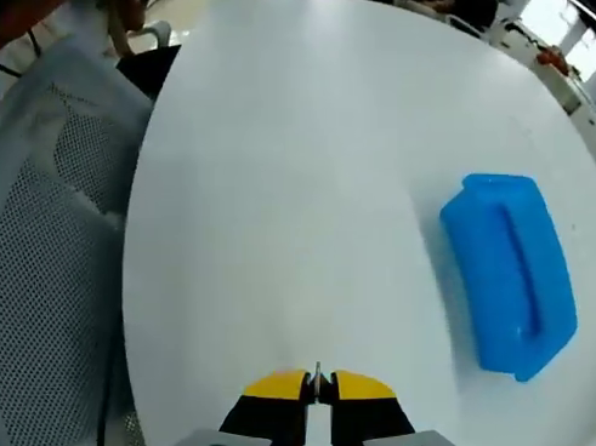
> Of pixel [440, 188] and pixel [369, 349], which has the smaller depth?
pixel [369, 349]
> Camera distance of the blue container seen at [469, 255] (mm)? Just the number.
170
> Tell me the distance from the camera to the white table seen at [291, 155]. Measure in mm. Just the number.
213
> Which one is deeper in the image, pixel [220, 155] or pixel [134, 251]?
pixel [220, 155]
> Pixel [430, 246] — depth (mm)? Just the number.
191
> Taking depth into account, what's the distance between the blue container seen at [469, 255] and pixel [220, 155] (mm)? Just the number.
222
